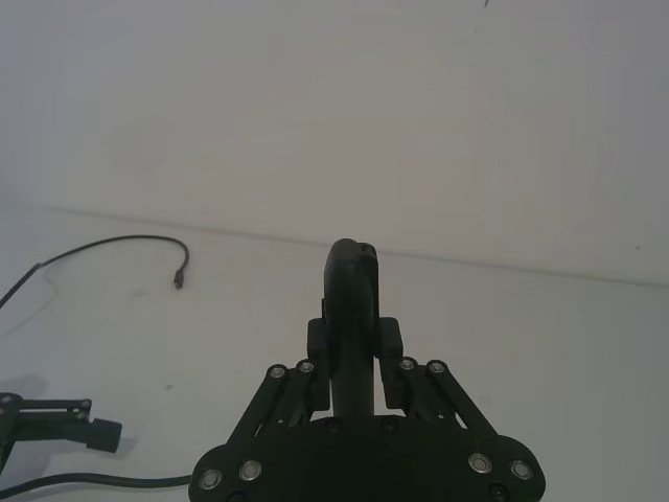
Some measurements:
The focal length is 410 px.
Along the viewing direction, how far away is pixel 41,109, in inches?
~24.7 in.
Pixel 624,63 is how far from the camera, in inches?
~17.1 in.
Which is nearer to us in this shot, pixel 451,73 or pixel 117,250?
Pixel 451,73.
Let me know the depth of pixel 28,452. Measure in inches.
~12.0 in.
